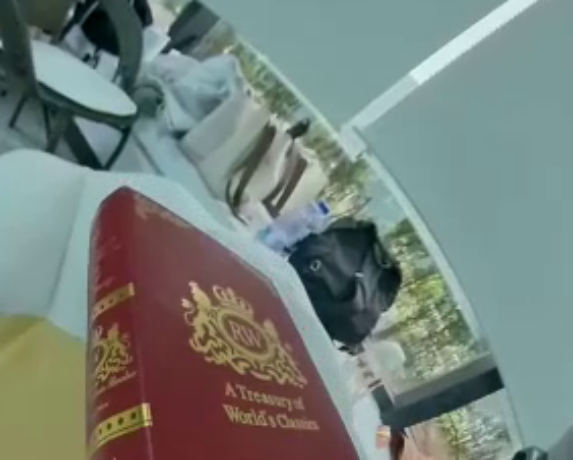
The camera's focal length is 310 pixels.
**Question:** What's the distance from my viewpoint to the spot at pixel [429, 340]? (Unit: inches) Return JSON.
**Answer:** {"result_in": 40.8}

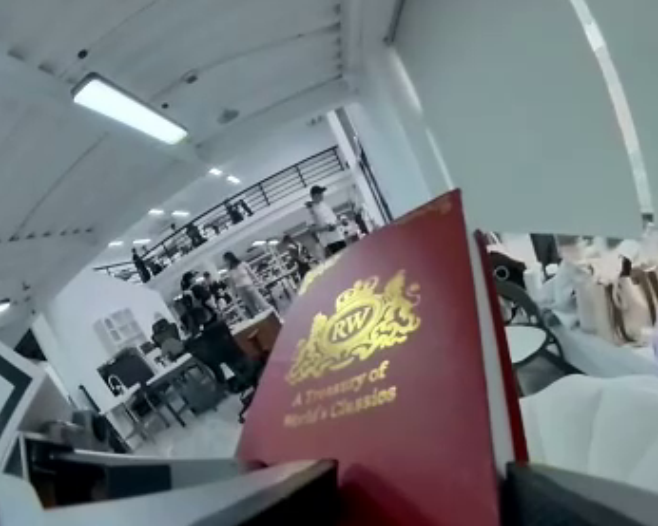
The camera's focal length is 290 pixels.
**Question:** What's the distance from my viewpoint to the spot at pixel [419, 308]? (Unit: inches) Return JSON.
**Answer:** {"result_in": 4.3}

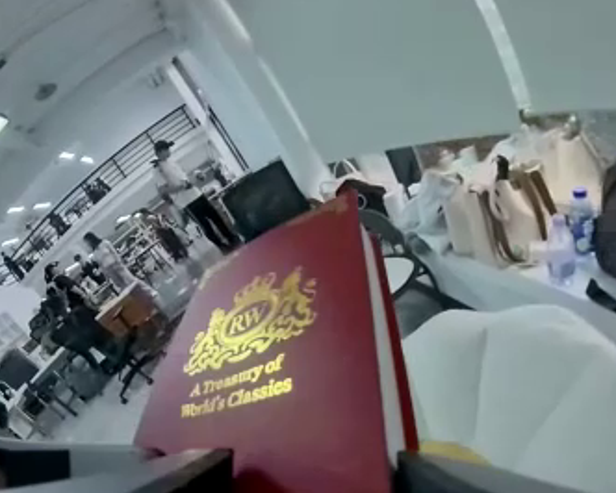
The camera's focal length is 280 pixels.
**Question:** What's the distance from my viewpoint to the sofa at [557, 388]? (Unit: inches) Return JSON.
**Answer:** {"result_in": 14.1}

